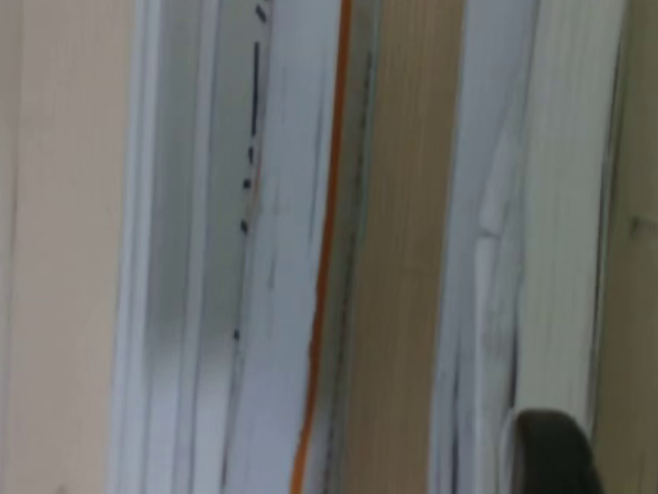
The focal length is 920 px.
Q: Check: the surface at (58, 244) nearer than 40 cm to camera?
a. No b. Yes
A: b. Yes
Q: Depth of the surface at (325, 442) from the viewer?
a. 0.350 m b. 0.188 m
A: b. 0.188 m
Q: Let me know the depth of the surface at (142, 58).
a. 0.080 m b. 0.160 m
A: b. 0.160 m
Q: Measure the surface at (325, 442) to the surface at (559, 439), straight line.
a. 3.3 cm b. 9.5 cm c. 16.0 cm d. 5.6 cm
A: b. 9.5 cm
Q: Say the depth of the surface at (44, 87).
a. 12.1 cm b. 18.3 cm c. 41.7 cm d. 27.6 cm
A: b. 18.3 cm
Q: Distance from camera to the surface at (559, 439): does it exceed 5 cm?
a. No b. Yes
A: b. Yes
